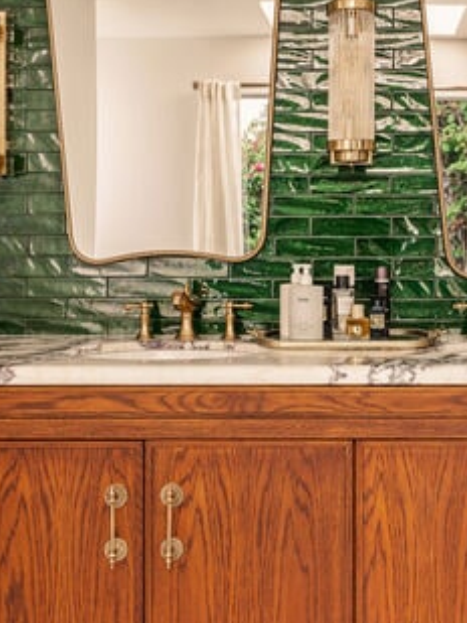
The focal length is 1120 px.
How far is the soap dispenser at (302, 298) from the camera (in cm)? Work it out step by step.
Edge pixels: (302, 263), (302, 343)
Physical span ≈ 20.2 cm
Apparent span = 343 − 263 = 80 px
Depth = focal length × physical span ÷ apparent span = 1120 × 20.2 ÷ 80 = 282.8 cm
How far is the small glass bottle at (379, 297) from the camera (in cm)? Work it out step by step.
Edge pixels: (380, 264), (379, 337)
Physical span ≈ 18.3 cm
Apparent span = √((380 − 379)² + (337 − 264)²) = 73 px
Depth = focal length × physical span ÷ apparent span = 1120 × 18.3 ÷ 73 = 280.8 cm
